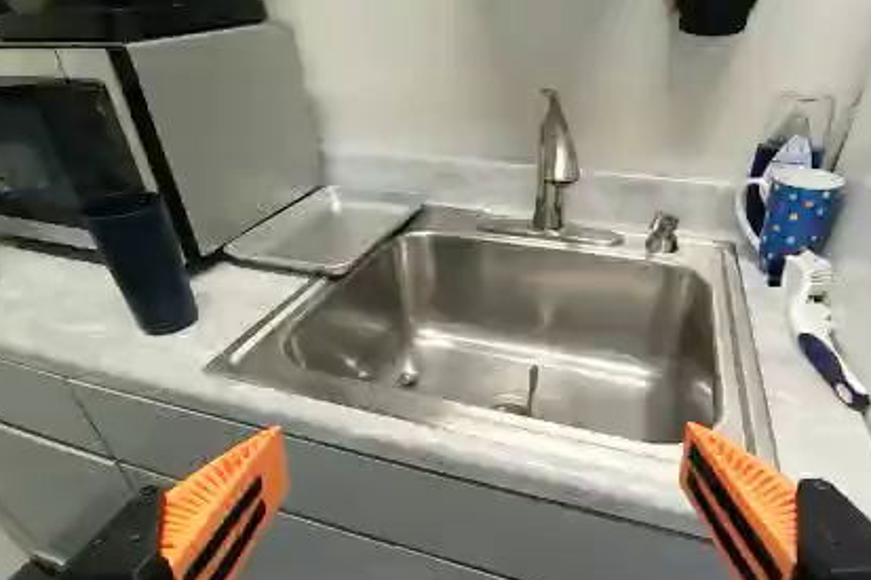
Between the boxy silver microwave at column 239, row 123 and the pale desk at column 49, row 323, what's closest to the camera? pale desk
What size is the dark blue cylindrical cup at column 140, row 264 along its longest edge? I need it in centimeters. 18.1
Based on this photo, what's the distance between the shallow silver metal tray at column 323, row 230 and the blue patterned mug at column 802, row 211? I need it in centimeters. 76.4
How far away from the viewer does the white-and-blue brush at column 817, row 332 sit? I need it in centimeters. 61.5
